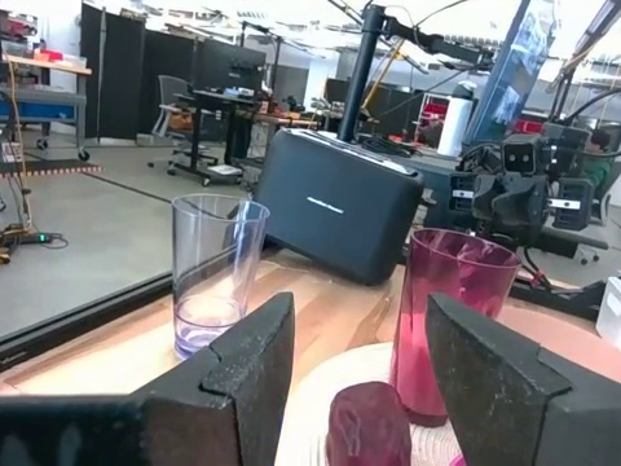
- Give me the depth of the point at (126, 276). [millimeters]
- 2443 mm.
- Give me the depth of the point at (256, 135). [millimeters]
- 5545 mm.
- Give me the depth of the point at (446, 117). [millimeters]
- 1601 mm.
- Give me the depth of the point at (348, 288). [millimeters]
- 610 mm.
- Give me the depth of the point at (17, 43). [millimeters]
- 4202 mm.
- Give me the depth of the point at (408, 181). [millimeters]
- 582 mm.
